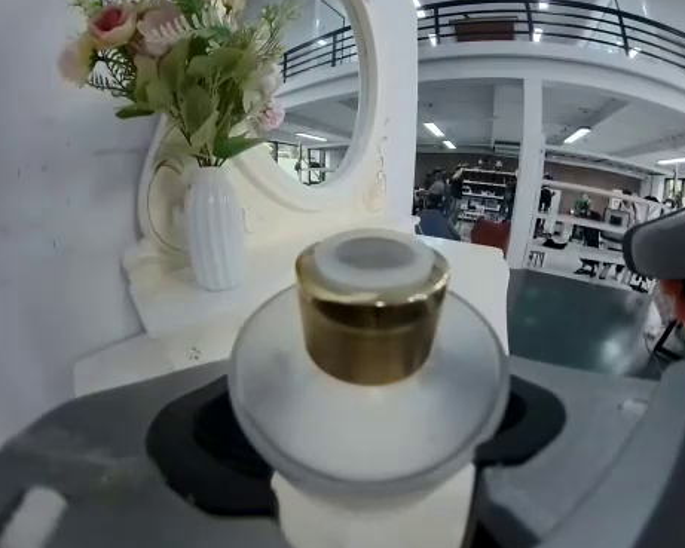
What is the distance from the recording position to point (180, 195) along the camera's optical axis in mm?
244

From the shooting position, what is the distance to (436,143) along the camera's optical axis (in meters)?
3.867

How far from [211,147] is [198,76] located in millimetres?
69

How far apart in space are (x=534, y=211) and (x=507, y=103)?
1983mm

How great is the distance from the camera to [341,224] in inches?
22.54

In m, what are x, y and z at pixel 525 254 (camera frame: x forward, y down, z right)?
(2.425, -0.173, 2.382)

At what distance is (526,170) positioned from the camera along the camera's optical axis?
1.978 meters

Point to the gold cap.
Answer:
[373, 305]

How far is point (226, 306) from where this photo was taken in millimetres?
218

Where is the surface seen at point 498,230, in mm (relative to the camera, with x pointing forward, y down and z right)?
(2609, -525, 2112)

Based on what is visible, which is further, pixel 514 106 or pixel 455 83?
pixel 514 106

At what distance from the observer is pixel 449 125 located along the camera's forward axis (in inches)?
145.02

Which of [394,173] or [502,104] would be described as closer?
[394,173]

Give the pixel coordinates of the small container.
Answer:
(370,376)

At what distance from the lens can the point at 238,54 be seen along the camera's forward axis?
4.75 inches

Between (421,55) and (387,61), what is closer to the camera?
(387,61)

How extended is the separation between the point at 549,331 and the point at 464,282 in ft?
5.678

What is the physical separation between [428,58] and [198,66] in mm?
3180

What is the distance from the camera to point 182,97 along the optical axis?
0.126 m
